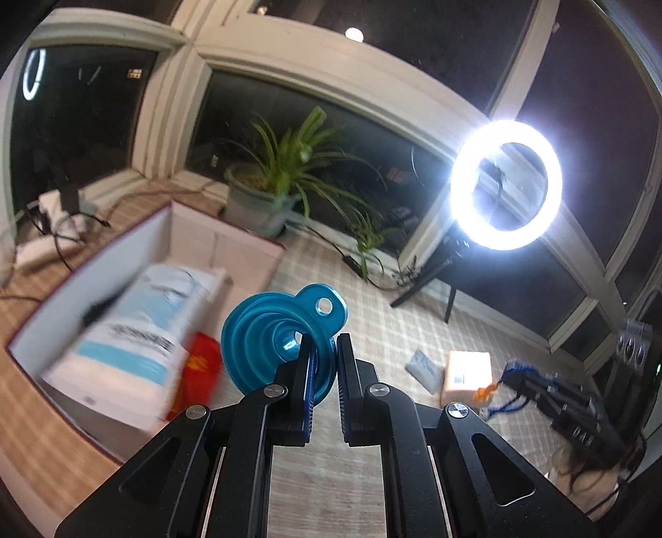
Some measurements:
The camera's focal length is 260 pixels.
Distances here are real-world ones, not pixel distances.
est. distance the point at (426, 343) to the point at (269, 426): 18.5 in
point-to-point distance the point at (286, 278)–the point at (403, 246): 13.5 in
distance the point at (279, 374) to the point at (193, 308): 7.9 in
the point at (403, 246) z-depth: 25.3 in
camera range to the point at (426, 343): 18.5 in
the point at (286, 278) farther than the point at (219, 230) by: 4.8 in
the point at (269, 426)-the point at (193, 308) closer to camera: The point at (269, 426)
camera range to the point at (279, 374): 3.6 in
